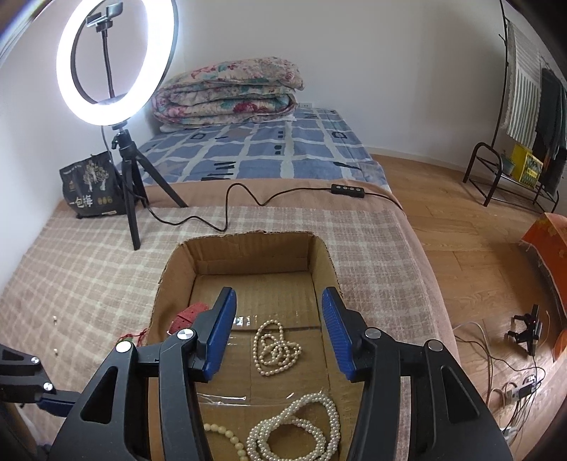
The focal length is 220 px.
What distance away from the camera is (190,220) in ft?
1.194

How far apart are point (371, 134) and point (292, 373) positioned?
1542 millimetres

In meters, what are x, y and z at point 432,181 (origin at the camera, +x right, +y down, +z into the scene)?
(1.023, -0.365, 1.156)

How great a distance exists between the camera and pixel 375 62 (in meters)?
0.950

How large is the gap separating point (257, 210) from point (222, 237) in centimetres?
14.5

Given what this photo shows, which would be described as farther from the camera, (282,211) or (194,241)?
(282,211)

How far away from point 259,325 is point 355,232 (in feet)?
0.679

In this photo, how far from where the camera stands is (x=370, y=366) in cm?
6.1

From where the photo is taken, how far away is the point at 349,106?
120.1cm

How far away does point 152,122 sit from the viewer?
0.903 meters

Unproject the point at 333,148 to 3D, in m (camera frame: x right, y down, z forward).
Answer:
(0.177, -0.284, 0.657)

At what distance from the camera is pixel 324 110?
1142mm

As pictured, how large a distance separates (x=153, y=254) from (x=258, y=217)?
0.186 meters

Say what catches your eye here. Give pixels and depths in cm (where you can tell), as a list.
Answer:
- black bag [90,184]
- tripod [129,155]: 27.8 cm
- small necklace [275,346]
- box [248,255]: 25.9 cm

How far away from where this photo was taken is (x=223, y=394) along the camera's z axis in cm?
16.5

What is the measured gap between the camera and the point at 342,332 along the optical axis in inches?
3.11

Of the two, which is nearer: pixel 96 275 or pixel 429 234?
pixel 96 275
